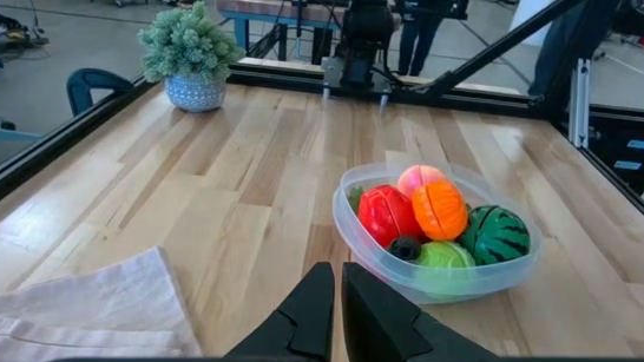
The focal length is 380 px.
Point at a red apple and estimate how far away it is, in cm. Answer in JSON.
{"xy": [386, 215], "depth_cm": 33.9}
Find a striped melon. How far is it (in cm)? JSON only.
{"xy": [498, 231], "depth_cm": 31.2}
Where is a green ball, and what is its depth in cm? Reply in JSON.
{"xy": [441, 255], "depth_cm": 30.5}
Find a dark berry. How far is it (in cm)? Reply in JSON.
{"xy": [405, 249], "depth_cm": 31.6}
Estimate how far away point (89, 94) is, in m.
0.622
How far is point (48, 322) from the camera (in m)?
0.263
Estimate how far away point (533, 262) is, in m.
0.306
